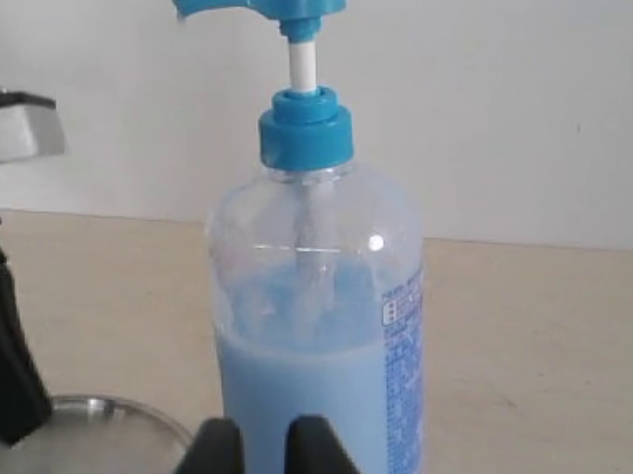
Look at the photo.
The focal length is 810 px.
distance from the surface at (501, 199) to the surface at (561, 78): 10.4 cm
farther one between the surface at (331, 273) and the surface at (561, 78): the surface at (561, 78)
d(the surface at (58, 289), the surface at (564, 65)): 42.2 cm
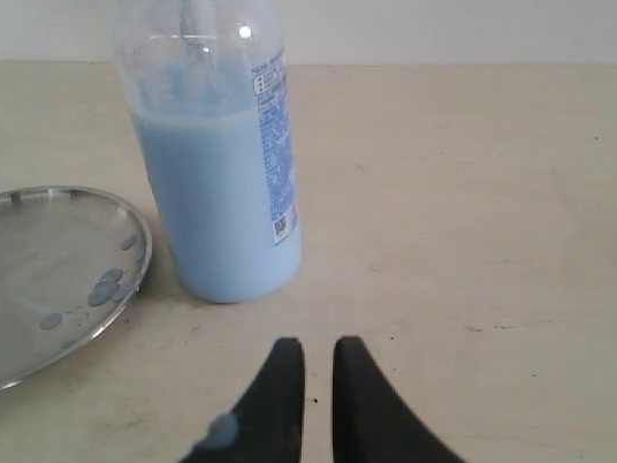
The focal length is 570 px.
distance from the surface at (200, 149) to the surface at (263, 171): 3.9 cm
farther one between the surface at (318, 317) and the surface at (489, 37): the surface at (489, 37)
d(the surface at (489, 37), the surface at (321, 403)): 59.3 cm
